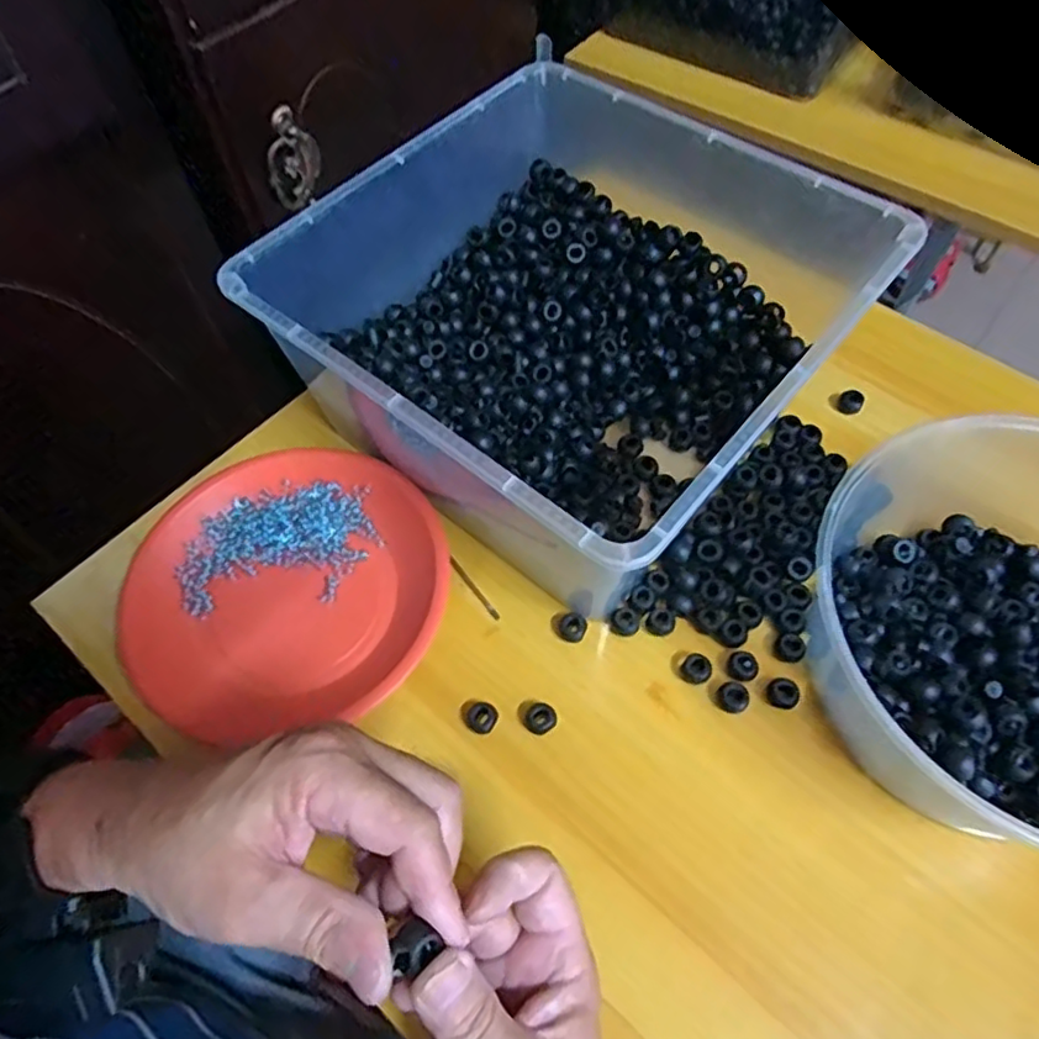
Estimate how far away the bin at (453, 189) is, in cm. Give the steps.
Opposite edges: (890, 201), (552, 597)
Actual size ≈ 33.8 cm
Size in pixels = √((890 − 552)² + (597 − 201)²) = 521 px
Focal length ≈ 710 px
Distance from the camera = focal length × actual size / size in pixels = 710 × 33.8 / 521 = 46.1 cm
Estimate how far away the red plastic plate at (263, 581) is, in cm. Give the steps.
Opposite edges: (119, 593), (449, 593)
Actual size ≈ 20.7 cm
Size in pixels = 449 − 119 = 330 px
Distance from the camera = focal length × actual size / size in pixels = 710 × 20.7 / 330 = 44.5 cm
